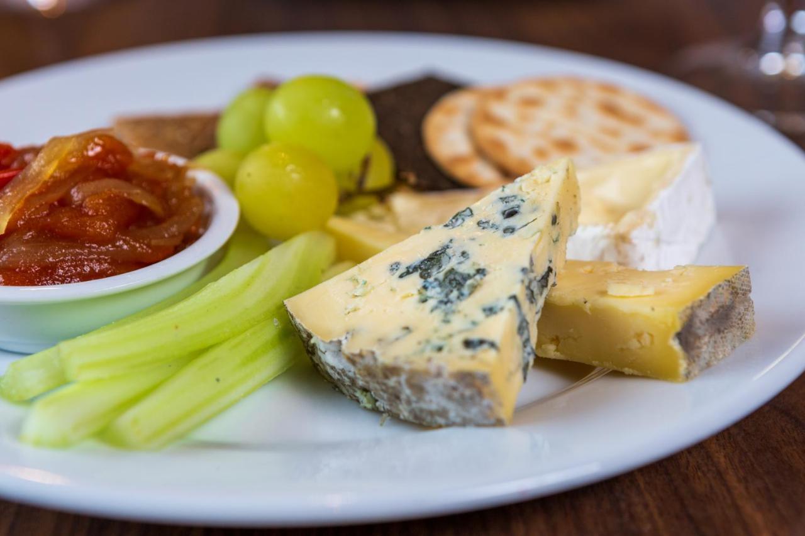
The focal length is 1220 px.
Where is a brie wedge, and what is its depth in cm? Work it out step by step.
Location: (610, 214)
Opposite edges: (356, 217), (713, 204)
Apparent span = sqrt((713 - 356)^2 + (217 - 204)^2) = 357 px
Real span: about 9.4 cm
Depth = focal length * real span / apparent span = 1220 * 9.4 / 357 = 32.1 cm
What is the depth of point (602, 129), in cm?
38.6
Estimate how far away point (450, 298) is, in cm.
25.6
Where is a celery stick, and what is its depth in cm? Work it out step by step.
Location: (203, 313)
Opposite edges: (65, 373), (333, 252)
Apparent span = sqrt((333 - 65)^2 + (373 - 252)^2) = 294 px
Real span: about 6.5 cm
Depth = focal length * real span / apparent span = 1220 * 6.5 / 294 = 27.0 cm
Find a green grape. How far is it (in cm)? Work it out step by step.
Location: (322, 119)
Opposite edges: (272, 97), (371, 141)
Apparent span = sqrt((371 - 272)^2 + (141 - 97)^2) = 108 px
Real span: about 2.9 cm
Depth = focal length * real span / apparent span = 1220 * 2.9 / 108 = 32.8 cm
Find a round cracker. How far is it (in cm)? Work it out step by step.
Location: (568, 123)
Opposite edges: (469, 125), (680, 122)
Apparent span = sqrt((680 - 469)^2 + (125 - 122)^2) = 211 px
Real span: about 6.7 cm
Depth = focal length * real span / apparent span = 1220 * 6.7 / 211 = 38.7 cm
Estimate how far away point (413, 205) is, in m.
0.345
